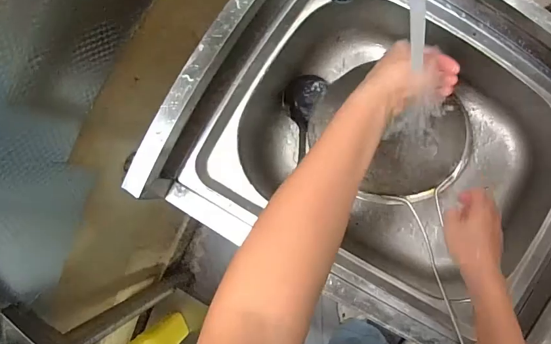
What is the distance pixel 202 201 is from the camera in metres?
0.518

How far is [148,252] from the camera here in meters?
1.006

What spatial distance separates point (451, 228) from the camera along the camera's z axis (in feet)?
1.363

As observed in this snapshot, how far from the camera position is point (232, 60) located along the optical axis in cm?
49.3

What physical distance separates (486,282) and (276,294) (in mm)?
219

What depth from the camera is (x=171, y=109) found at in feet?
1.480

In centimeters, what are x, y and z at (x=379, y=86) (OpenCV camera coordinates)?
(8.7, -7.6, 33.8)

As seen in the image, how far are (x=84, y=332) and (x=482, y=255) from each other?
0.670m

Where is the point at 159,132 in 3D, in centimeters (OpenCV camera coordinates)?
(-13.5, -4.8, 45.2)

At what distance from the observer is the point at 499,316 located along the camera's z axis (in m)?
0.320

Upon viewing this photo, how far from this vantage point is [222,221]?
50.8 centimetres

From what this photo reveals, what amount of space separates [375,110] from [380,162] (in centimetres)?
18.5

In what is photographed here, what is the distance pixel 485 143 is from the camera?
61.0 centimetres

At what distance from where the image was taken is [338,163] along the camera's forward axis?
30.9 cm

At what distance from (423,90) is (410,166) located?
0.156m

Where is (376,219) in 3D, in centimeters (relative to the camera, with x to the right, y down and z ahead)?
(16.3, 7.6, 63.1)
